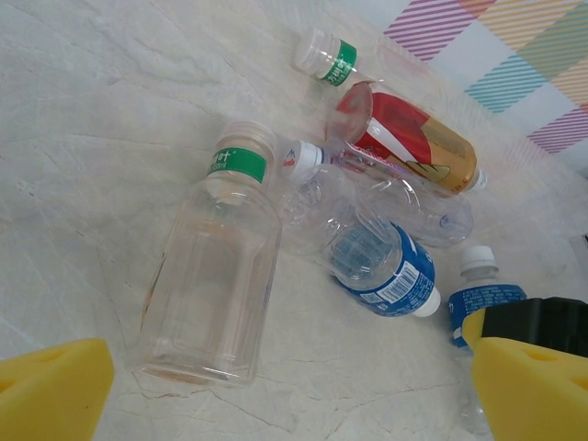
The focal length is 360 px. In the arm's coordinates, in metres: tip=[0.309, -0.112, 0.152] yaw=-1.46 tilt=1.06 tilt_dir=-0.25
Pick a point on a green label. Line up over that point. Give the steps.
Green label: at (240, 160)
Going straight down, the gripper lands at: (155, 389)
Offset right in the image ≈ 0.016 m
Offset up in the image ≈ 0.125 m
Image right, in the arm's axes = (cos(yaw), sin(yaw)) = (cos(-1.46), sin(-1.46)) = (0.111, -0.994)
Image up, in the arm's axes = (-sin(yaw), cos(yaw)) = (0.994, 0.111)
Move = offset right × image right + offset up × image up = 0.016 × (0.111, -0.994) + 0.125 × (0.994, 0.111) = (0.126, -0.002) m
Goal = tip + move = (0.309, -0.112) + (0.126, -0.002) = (0.435, -0.114) m
Distance to move = √(0.126² + (-0.002)²) = 0.126 m
Already lined up (within 0.02 m)? 0.126 ≥ 0.02, so no
